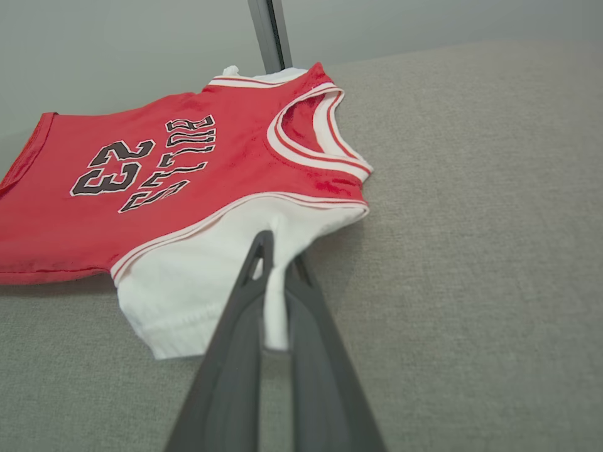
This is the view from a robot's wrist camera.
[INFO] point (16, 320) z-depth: 8.5 in.
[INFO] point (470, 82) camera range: 12.4 in.
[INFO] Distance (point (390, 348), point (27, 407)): 9.1 in.
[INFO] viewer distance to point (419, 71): 13.8 in.
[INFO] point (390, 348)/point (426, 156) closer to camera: Point (390, 348).
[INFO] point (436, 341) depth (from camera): 6.7 in.
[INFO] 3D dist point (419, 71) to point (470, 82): 2.3 in.
